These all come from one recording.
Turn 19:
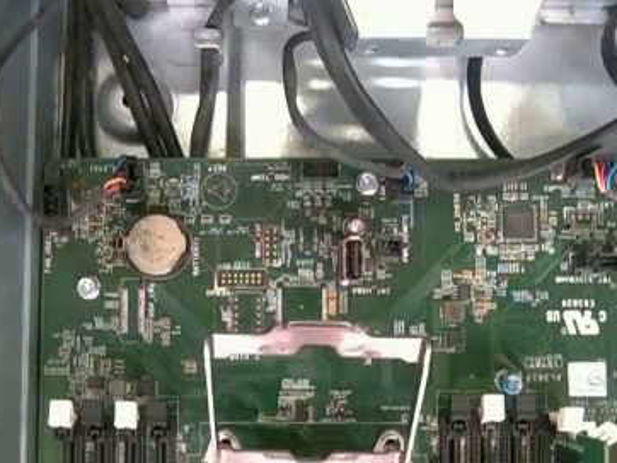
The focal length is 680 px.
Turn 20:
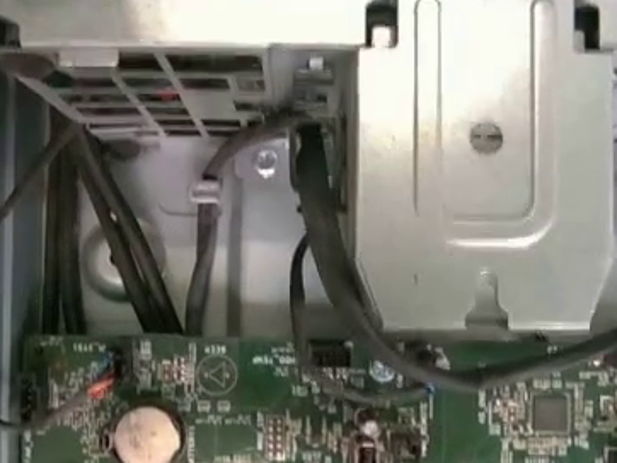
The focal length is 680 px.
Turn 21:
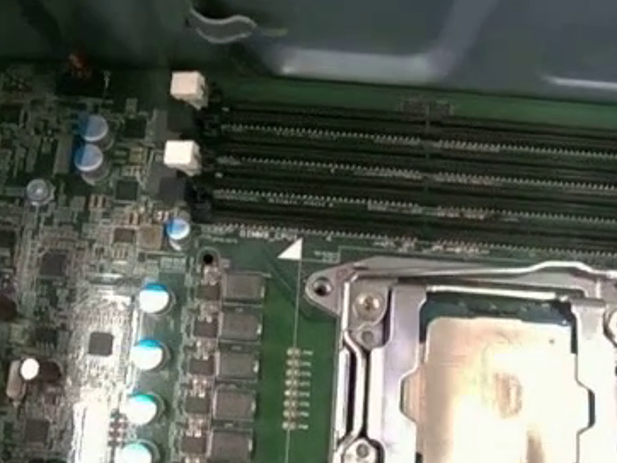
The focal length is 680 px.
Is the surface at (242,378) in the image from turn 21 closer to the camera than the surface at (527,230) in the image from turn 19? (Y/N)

Y

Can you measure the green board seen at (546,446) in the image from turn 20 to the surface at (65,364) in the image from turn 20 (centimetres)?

15.0 centimeters

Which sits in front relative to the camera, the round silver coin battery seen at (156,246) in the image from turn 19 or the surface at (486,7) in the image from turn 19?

The surface at (486,7) in the image from turn 19

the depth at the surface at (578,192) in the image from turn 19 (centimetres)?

23.5 centimeters

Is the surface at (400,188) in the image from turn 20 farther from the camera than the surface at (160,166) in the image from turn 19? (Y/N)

N

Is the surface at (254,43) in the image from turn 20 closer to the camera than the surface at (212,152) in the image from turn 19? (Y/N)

Y

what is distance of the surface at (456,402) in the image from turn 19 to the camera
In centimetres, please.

21.7 centimeters

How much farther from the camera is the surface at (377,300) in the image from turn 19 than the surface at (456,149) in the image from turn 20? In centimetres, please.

10.1 centimeters

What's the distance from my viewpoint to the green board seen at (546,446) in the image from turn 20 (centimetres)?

20.6 centimeters

